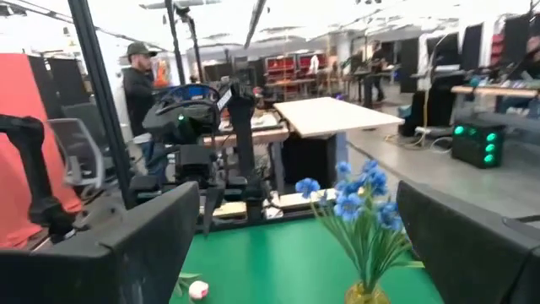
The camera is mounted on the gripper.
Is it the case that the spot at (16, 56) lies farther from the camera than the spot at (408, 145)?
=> Nope.
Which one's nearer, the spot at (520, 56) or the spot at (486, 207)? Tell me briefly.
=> The spot at (486, 207) is in front.
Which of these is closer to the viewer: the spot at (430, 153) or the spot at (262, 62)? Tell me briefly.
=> The spot at (430, 153).
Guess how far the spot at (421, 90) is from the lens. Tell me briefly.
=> The depth is 3.73 m.
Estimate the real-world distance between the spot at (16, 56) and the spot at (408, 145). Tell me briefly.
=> Around 4.82 m.
